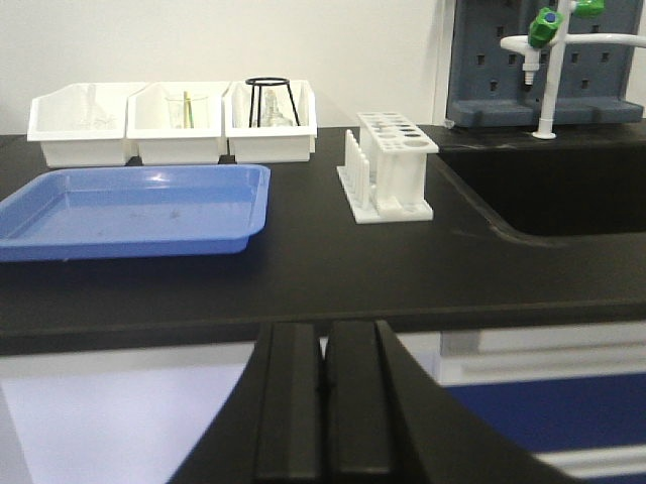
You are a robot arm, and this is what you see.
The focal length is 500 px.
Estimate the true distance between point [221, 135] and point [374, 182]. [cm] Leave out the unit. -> 30.6
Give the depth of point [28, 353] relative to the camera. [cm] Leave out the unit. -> 44.9
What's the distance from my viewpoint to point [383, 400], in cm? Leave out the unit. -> 9.3
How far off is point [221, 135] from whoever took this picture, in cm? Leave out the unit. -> 84.2
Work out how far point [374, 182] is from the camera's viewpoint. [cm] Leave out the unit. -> 67.8
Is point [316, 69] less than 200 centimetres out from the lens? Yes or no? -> Yes.
